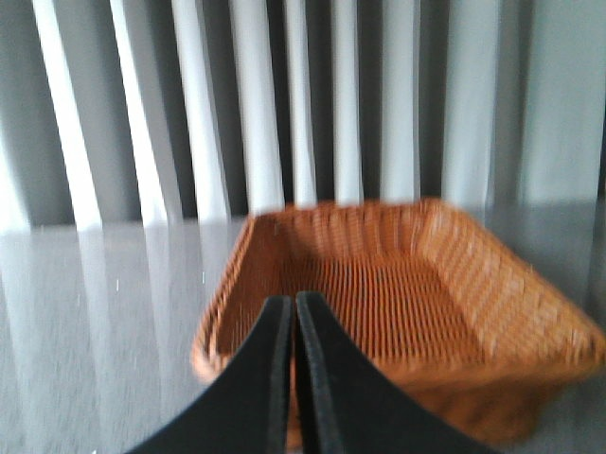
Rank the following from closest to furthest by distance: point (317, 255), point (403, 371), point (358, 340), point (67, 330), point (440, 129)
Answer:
point (403, 371), point (358, 340), point (67, 330), point (317, 255), point (440, 129)

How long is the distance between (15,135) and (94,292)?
15.73 inches

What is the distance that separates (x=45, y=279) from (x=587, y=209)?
782 millimetres

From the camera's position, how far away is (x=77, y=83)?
2.399 ft

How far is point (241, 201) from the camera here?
0.823 m

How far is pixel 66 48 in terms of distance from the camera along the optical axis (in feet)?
2.339

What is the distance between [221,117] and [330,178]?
0.213 m

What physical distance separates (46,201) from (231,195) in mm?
323

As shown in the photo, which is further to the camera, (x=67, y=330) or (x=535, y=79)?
(x=535, y=79)

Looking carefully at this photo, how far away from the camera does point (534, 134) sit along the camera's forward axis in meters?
0.776

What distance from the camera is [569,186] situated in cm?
78.6

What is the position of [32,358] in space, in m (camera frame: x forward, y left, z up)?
(0.402, 0.233, -0.132)

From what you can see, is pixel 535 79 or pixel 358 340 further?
pixel 535 79

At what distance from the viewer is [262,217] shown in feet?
1.811

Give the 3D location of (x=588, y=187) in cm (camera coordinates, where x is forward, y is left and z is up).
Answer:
(77.5, -47.2, 3.1)

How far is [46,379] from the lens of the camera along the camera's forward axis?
0.372 metres

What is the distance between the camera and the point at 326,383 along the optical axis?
0.240 ft

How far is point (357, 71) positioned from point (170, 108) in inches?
12.29

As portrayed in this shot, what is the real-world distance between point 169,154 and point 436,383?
0.631 m

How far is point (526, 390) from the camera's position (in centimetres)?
26.6

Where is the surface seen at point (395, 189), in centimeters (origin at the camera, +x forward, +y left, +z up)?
(79.7, -15.8, 2.8)

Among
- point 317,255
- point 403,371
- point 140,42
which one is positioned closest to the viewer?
point 403,371

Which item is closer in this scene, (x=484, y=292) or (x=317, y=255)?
(x=484, y=292)
